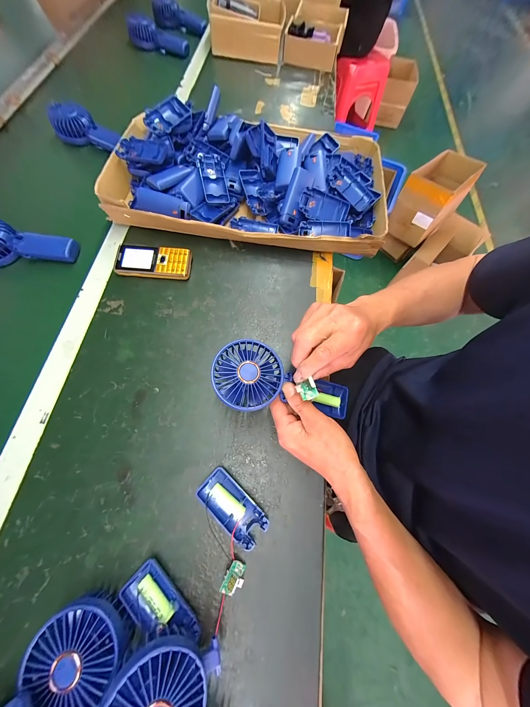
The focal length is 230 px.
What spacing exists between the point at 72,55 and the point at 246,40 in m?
0.51

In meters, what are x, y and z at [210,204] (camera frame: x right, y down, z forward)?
(-0.104, -0.284, 0.436)

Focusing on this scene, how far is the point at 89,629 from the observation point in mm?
233

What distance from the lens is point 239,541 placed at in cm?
27.6

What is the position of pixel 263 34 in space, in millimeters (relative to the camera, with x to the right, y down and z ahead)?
(-4, -905, 651)

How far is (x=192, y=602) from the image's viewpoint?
0.861 ft

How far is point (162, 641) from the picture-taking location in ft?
0.70

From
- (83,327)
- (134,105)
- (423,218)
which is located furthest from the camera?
(423,218)

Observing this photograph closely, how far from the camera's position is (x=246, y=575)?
0.27 metres

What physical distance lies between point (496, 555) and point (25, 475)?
1.711 feet

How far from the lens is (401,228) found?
1190 millimetres

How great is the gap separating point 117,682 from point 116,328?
1.264 feet

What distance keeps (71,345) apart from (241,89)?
3.130 feet

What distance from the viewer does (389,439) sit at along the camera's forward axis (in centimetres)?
32.9

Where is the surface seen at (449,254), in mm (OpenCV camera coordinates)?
(1005, -540, 1251)

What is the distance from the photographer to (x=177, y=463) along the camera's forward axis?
31.4 cm

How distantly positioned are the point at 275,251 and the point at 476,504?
0.44 meters

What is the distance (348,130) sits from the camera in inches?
47.67

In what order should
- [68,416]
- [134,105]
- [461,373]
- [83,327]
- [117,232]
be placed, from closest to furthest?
[461,373] < [68,416] < [83,327] < [117,232] < [134,105]

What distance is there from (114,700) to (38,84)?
1238mm

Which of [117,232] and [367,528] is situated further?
[117,232]

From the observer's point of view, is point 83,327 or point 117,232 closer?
point 83,327
